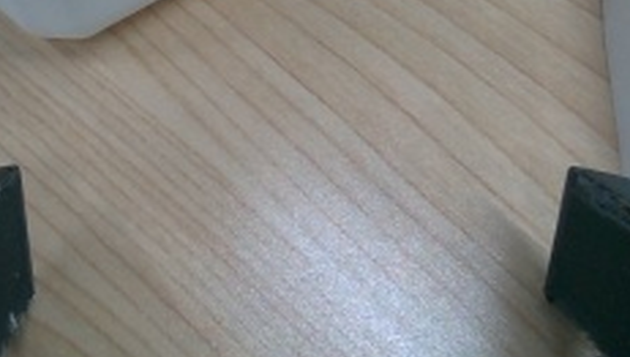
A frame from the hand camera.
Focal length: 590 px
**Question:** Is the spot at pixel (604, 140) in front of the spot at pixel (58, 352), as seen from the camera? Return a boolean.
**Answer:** False

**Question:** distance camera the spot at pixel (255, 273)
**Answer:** Approximately 4.0 inches.

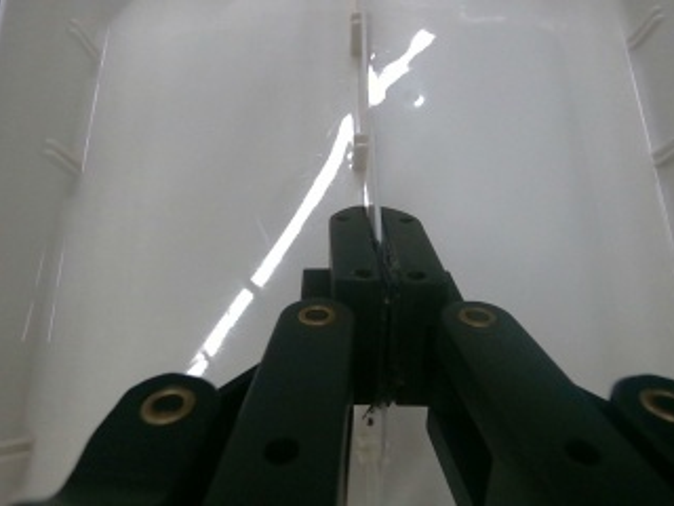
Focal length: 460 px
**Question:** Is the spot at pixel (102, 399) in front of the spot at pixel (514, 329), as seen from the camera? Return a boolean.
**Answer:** False

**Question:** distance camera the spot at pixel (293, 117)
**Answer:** Approximately 7.5 inches.

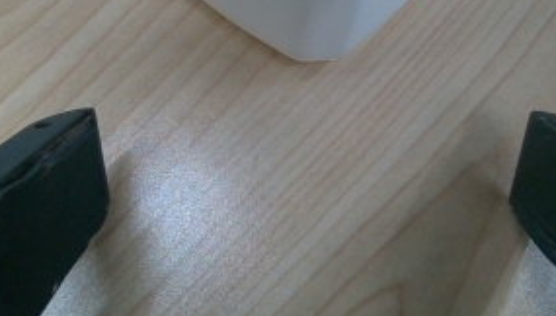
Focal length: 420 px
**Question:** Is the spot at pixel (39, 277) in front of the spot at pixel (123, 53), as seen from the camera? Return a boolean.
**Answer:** True

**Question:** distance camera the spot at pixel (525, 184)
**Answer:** Approximately 3.3 inches.

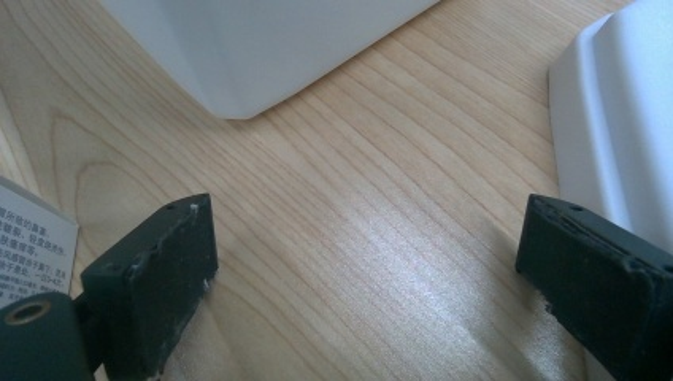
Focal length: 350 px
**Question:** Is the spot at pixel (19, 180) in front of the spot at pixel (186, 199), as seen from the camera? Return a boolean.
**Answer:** False

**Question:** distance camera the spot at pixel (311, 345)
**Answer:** Approximately 3.5 inches.

